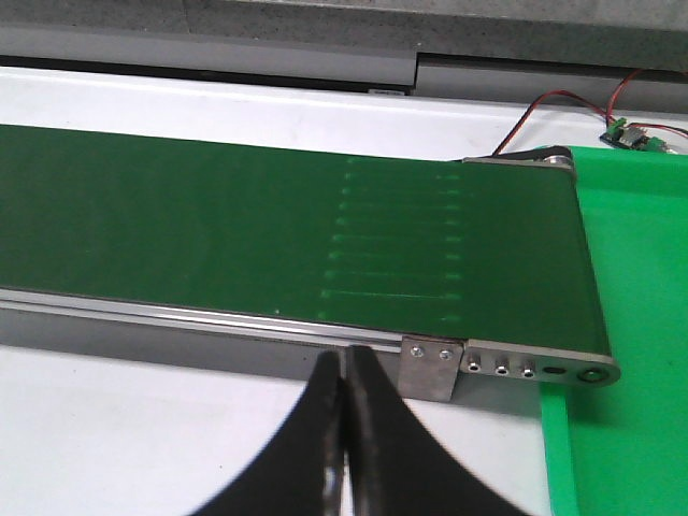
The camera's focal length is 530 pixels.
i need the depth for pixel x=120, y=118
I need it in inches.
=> 20.7
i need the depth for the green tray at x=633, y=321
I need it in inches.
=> 14.5
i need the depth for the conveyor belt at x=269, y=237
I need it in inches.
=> 13.1
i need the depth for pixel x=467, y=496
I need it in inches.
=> 2.5
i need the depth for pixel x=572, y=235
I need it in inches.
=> 13.0
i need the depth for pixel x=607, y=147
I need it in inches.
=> 19.1
